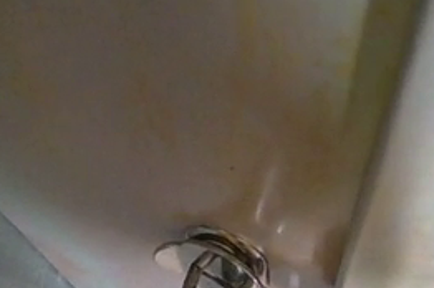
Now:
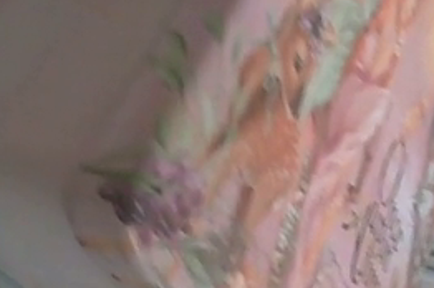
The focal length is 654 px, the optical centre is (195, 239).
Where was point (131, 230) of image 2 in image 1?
out of view
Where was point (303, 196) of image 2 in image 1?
out of view
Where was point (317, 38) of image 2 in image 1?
out of view
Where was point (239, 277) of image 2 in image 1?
out of view
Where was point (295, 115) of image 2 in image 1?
out of view
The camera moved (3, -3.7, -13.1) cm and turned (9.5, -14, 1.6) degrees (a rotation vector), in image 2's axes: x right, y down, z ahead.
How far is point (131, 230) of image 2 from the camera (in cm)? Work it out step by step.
Same point in image 1: out of view, so can't triangulate
Estimated depth ≈ 11.8 cm
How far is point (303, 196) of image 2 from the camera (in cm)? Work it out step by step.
Same point in image 1: out of view, so can't triangulate
Estimated depth ≈ 18.3 cm
